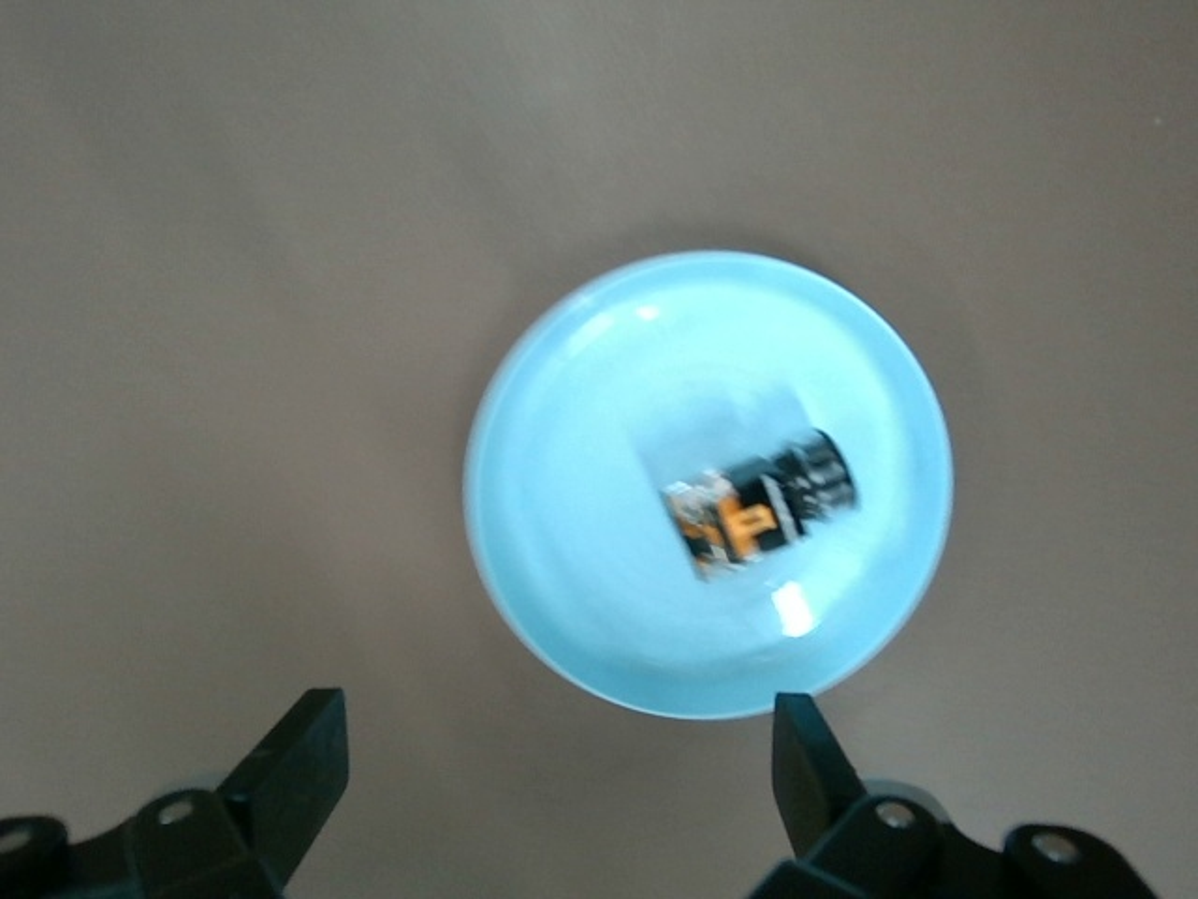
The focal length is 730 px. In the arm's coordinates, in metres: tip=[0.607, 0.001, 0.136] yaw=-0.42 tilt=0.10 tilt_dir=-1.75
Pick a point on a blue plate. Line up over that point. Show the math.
Blue plate: at (680, 366)
Where the gripper would land: (572, 548)
Gap right in the picture ≈ 0.045 m
Gap up in the picture ≈ 0.074 m
Picture right, in the arm's axes = (cos(yaw), sin(yaw)) = (cos(-0.42), sin(-0.42)) = (0.913, -0.408)
Picture up, in the arm's axes = (-sin(yaw), cos(yaw)) = (0.408, 0.913)
Move = gap right * picture right + gap up * picture up = 0.045 * (0.913, -0.408) + 0.074 * (0.408, 0.913) = (0.071, 0.049) m
Goal = tip + move = (0.607, 0.001) + (0.071, 0.049) = (0.678, 0.050) m
Length of the move = sqrt(0.071^2 + 0.049^2) = 0.086 m
Lined up before the move (within 0.02 m)? 0.086 >= 0.02, so no
